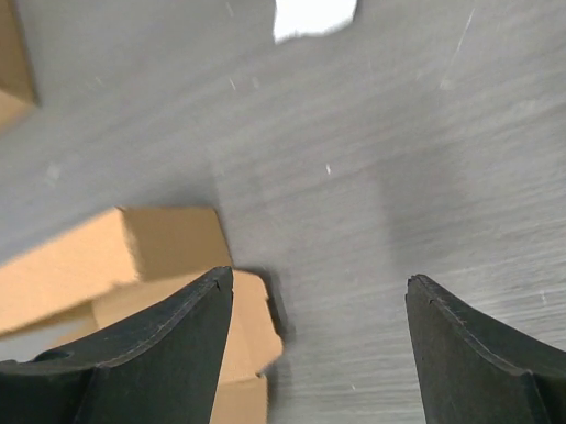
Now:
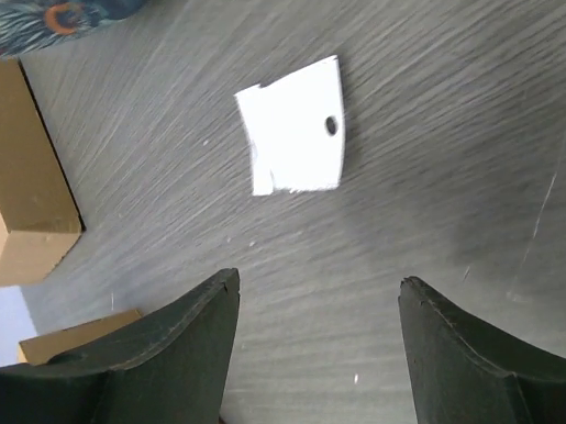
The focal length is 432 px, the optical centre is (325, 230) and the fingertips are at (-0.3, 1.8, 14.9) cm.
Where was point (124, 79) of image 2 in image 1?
out of view
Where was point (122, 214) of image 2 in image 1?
[101, 79]
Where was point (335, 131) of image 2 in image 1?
out of view
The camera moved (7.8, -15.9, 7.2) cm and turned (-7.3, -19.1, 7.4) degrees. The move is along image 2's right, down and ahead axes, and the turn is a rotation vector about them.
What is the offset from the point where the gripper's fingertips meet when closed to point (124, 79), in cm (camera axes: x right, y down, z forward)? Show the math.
Same point in image 1: out of view, so can't triangulate
Estimated depth ≈ 29.3 cm
Right of the camera ≈ -13.8 cm
Down from the camera ≈ -10.3 cm
From the fingertips = (right, down, depth) - fingertips = (-13.8, -10.3, 29.3) - (-0.3, 1.8, 14.9) = (-13.5, -12.1, 14.4) cm
If I closed now, would that point be between the fingertips? no
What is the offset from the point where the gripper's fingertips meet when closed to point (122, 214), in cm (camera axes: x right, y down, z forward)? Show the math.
Same point in image 1: (101, 79)
Lens distortion: small
With the camera's turn undone = (101, 79) rotated by (7.3, 19.1, -7.4) degrees = (237, 55)
Disparity in y = 55 - 214 = -159 px
Pixels from centre = 55 - 230 = -175 px
Depth = (focal length · move down - pixels from centre · move ahead) / disparity = (432 · (-15.9) - (-175) · 7.2) / (-159) = (-6868.8 - (-1260)) / (-159) = -5608.8 / (-159) = 35.3 cm
Right of the camera ≈ -16.8 cm
Down from the camera ≈ -1.3 cm
From the fingertips = (right, down, depth) - fingertips = (-16.8, -1.3, 35.3) - (-0.3, 1.8, 14.9) = (-16.5, -3.1, 20.4) cm
If I closed now, would that point be between the fingertips? no
